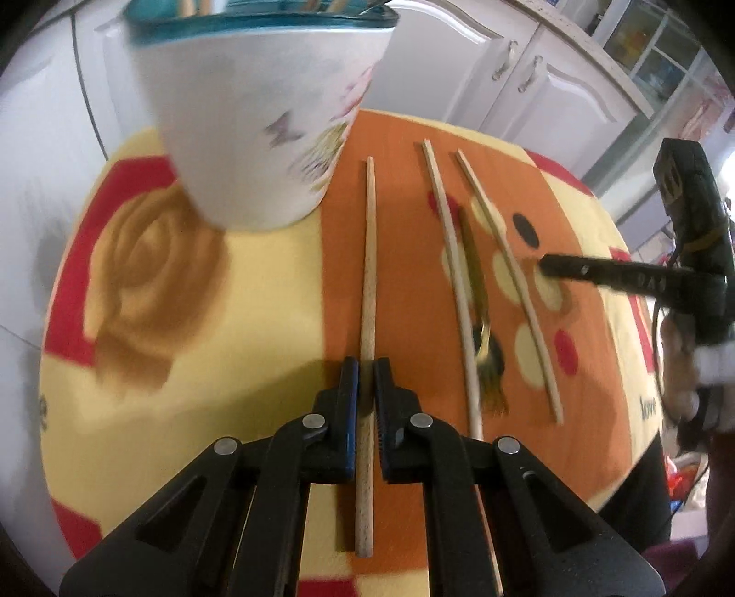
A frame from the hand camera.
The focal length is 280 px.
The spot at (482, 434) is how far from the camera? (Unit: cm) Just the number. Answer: 12.6
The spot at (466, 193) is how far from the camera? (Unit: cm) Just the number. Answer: 20.6
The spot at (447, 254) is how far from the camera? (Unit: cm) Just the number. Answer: 17.1
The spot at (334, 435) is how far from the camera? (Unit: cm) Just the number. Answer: 7.5
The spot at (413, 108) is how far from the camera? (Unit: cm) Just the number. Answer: 48.0
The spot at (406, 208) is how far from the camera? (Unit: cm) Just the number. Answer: 18.0
